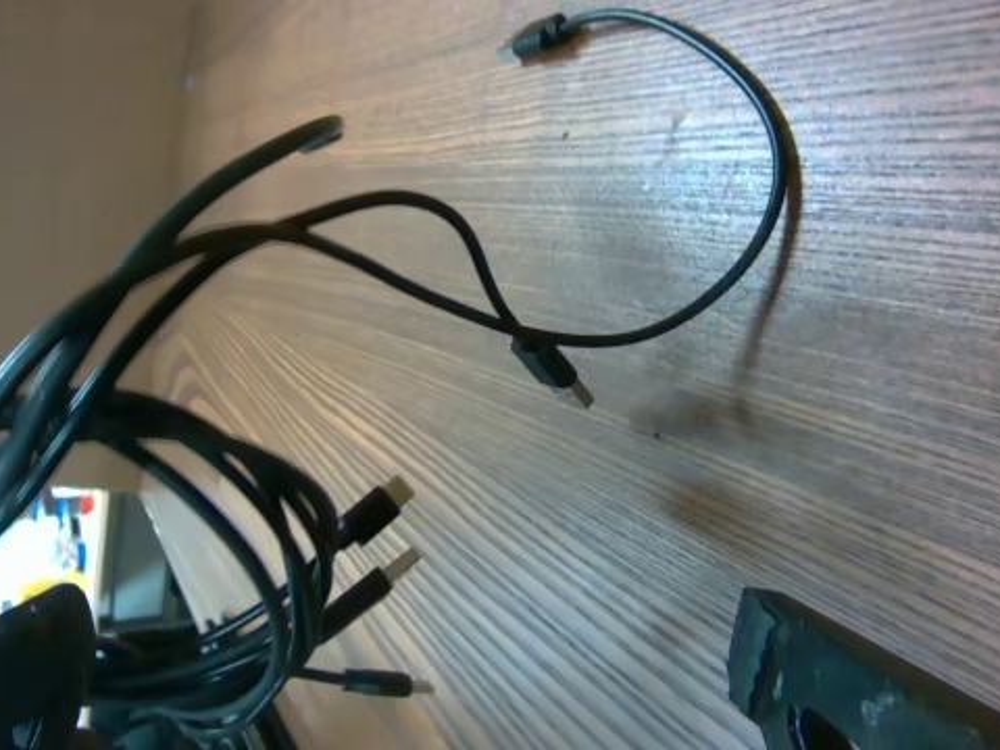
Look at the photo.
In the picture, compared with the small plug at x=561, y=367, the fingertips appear lower.
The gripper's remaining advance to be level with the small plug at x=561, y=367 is 12.9 cm.
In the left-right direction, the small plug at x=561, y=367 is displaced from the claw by 4.4 cm to the right.
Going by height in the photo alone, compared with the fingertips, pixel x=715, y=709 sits lower.
